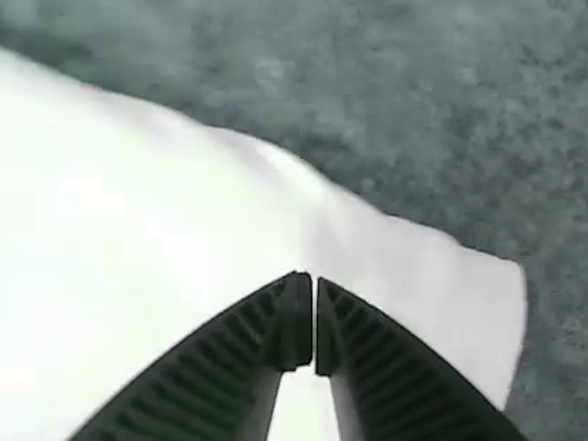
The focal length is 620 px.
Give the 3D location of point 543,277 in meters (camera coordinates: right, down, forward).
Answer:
(0.062, 0.014, 0.149)

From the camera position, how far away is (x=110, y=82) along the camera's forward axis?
13.6cm

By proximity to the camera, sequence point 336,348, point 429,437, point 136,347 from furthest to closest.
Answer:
point 136,347, point 336,348, point 429,437

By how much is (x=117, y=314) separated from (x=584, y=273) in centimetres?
11.5

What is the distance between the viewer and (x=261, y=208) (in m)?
0.143

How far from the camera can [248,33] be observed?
0.131 meters

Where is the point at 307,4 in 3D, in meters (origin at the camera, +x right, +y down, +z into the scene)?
(0.003, -0.045, 0.128)

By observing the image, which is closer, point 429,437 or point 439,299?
point 429,437

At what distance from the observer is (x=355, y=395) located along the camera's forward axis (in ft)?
0.323

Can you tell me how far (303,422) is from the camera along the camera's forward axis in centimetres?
16.4

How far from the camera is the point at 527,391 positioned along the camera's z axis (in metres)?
0.162

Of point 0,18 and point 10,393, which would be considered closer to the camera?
point 0,18

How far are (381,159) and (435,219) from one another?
0.066 feet

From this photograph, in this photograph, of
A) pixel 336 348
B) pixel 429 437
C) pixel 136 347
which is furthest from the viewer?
pixel 136 347

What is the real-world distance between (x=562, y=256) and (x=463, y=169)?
3.4 cm

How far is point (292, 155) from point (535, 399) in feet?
0.305

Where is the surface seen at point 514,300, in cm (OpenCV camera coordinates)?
(5.5, 2.0, 15.0)

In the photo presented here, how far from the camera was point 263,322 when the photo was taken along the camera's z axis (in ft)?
0.387

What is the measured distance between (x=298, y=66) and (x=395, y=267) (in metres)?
0.052

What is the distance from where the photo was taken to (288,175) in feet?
0.459

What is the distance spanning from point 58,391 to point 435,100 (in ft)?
0.388

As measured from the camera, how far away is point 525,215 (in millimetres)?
143

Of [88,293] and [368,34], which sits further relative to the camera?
[88,293]
